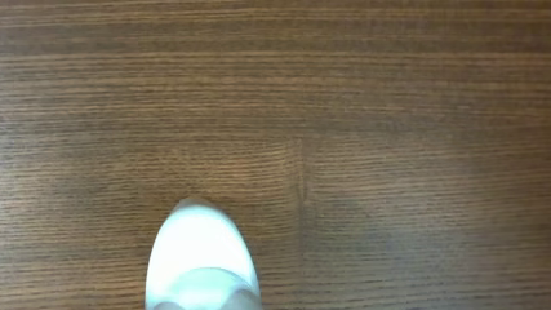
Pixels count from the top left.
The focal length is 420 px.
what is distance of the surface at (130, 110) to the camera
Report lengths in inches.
The surface at (130, 110) appears at a camera distance of 7.8 inches.
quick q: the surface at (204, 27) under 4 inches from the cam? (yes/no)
No
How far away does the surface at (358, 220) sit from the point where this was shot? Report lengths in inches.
Seen from the camera, the surface at (358, 220) lies at a depth of 8.5 inches.
